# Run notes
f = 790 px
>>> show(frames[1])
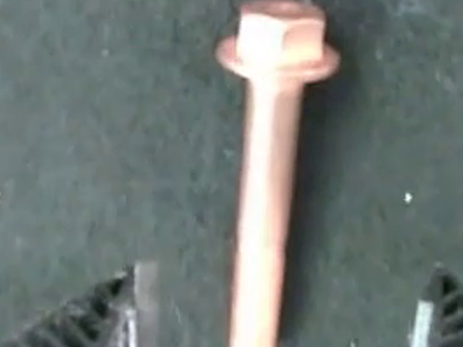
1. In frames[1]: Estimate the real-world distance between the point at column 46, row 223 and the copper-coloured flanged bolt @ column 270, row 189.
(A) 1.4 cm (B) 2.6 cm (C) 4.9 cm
C
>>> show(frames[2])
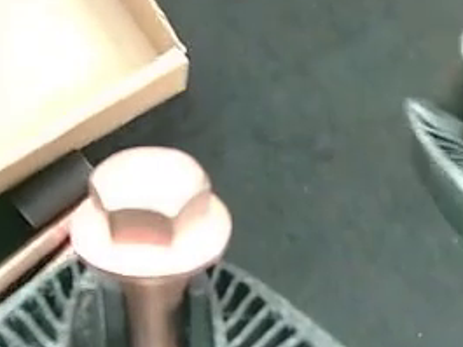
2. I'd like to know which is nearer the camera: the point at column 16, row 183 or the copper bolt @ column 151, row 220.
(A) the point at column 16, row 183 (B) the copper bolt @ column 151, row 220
B
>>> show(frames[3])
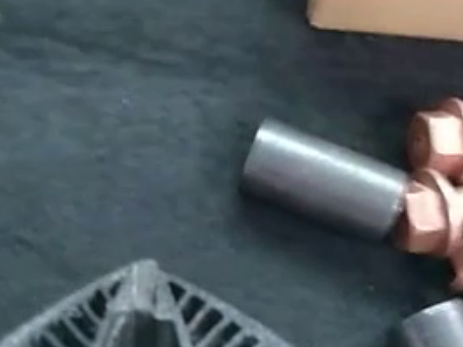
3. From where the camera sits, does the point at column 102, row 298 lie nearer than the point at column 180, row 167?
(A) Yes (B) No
A
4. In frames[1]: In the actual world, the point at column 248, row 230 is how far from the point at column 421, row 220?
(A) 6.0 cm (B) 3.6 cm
B
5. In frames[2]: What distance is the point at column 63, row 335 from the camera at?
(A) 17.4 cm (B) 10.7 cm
B
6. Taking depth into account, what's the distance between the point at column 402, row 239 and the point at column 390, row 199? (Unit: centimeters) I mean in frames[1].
1.0 cm
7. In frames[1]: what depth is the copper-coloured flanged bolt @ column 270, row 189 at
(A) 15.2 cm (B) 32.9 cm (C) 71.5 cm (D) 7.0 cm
A
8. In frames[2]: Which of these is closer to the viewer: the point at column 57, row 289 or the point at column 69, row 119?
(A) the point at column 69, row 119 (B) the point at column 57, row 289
B
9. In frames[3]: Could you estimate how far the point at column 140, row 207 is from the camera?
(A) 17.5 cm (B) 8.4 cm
A
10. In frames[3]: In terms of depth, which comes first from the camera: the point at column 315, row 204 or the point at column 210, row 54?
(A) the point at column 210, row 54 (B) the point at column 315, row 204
B
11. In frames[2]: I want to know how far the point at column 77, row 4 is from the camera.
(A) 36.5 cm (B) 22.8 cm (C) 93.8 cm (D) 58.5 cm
A
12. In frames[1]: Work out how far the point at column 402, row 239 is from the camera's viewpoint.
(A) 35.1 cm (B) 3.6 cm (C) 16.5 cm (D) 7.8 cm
C
